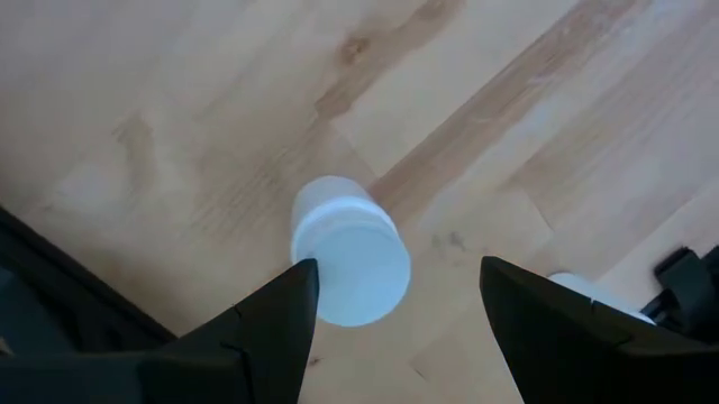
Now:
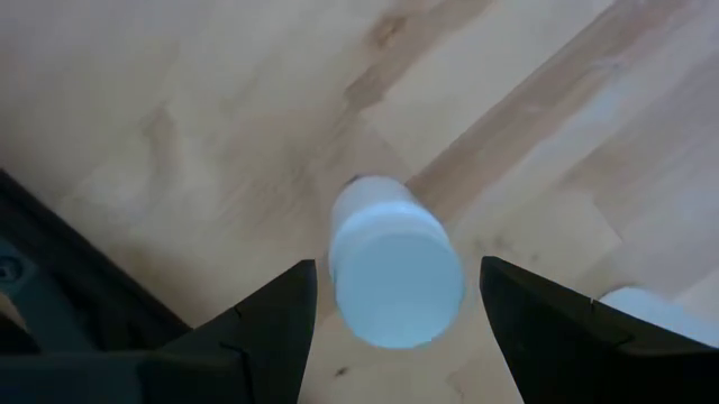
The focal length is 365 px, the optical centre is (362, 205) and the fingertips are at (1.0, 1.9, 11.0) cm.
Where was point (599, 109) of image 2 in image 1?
[537, 120]
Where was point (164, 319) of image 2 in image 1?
[144, 323]
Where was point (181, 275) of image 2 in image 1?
[157, 279]
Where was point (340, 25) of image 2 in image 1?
[310, 42]
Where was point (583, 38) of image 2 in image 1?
[523, 59]
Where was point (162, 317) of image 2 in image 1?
[140, 321]
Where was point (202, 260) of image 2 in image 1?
[179, 264]
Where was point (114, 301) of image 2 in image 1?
[89, 307]
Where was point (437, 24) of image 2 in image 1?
[399, 43]
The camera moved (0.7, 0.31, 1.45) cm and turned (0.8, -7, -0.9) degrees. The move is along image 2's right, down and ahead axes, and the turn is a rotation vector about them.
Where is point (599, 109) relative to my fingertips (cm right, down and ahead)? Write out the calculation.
In image 1: (537, 120)
Lens distortion: small
Corrected for the turn = (537, 120) rotated by (-0.8, 7, 0.9) degrees = (596, 123)
Shift in y = 123 − 109 = 14 px
Pixels from centre = 123 − 205 = -82 px
Depth = (focal length × move down − pixels from centre × move ahead) ÷ shift = (365 × 0.31 − (-82) × 1.45) ÷ 14 = (113.15 − (-118.9)) ÷ 14 = 232.05 ÷ 14 = 16.6 cm
Right of the camera ≈ 10.9 cm
Down from the camera ≈ -4.5 cm
Offset = (right, down, depth) − fingertips = (10.9, -4.5, 16.6) − (1.0, 1.9, 11.0) = (9.9, -6.4, 5.6) cm
Is that point where the fingertips would close? no
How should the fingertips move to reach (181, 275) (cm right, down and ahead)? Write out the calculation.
In image 1: (157, 279)
Lens distortion: small
Corrected for the turn = (157, 279) rotated by (-0.8, 7, 0.9) degrees = (211, 277)
Shift in x = 211 − 181 = 30 px
Pixels from centre = 211 − 362 = -151 px
Depth = (focal length × move right − pixels from centre × move ahead) ÷ shift = (365 × 0.7 − (-151) × 1.45) ÷ 30 = (255.5 − (-218.95)) ÷ 30 = 474.45 ÷ 30 = 15.8 cm
Right of the camera = (x − centre x) × depth ÷ focal length = (181 − 362) × 15.8 ÷ 365 = -7.8 cm
Down from the camera = (y − centre y) × depth ÷ focal length = (275 − 205) × 15.8 ÷ 365 = 3.0 cm
Offset = (right, down, depth) − fingertips = (-7.8, 3.0, 15.8) − (1.0, 1.9, 11.0) = (-8.8, 1.1, 4.8) cm
Is that point where the fingertips would close? no
